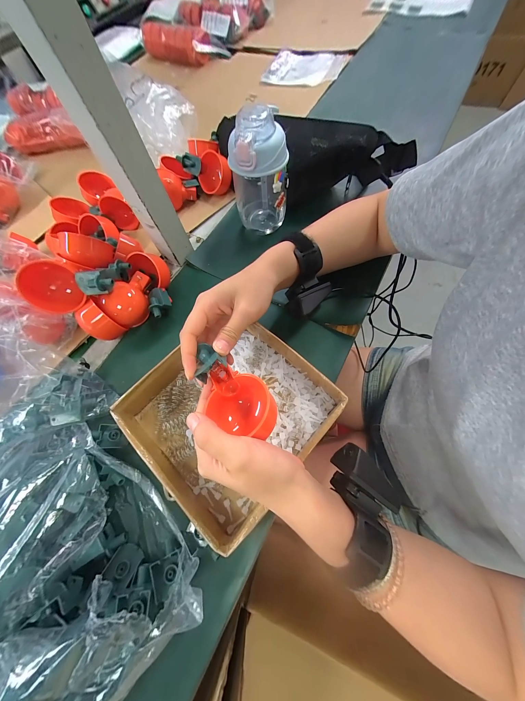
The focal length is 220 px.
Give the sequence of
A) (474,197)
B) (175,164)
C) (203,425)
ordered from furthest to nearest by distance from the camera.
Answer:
(175,164) > (474,197) > (203,425)

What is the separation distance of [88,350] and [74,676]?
323 mm

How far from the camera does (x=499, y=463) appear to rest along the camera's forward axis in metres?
0.185

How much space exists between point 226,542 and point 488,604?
21.2 cm

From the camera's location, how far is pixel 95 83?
197mm

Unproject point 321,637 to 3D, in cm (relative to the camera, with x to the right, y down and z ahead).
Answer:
(6.8, 33.4, 25.9)

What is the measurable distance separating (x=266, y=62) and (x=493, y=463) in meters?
1.120

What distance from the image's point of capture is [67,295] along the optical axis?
0.293 metres

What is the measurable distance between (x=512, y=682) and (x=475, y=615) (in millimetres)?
34

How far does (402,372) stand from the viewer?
397 millimetres

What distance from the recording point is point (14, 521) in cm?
19.8

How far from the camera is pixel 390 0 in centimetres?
69.5

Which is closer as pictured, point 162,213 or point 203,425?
point 203,425

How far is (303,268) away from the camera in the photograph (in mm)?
265

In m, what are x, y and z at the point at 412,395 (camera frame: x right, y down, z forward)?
(0.235, 0.071, 0.347)

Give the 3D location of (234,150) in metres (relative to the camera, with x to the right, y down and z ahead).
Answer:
(-0.034, -0.245, 0.272)

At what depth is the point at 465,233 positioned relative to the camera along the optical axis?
21.0 centimetres

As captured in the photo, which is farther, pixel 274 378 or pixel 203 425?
pixel 274 378

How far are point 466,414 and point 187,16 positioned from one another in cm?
131.6

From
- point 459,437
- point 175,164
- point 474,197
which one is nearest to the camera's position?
point 474,197

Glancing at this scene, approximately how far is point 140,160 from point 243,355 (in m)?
0.257

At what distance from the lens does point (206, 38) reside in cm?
63.1
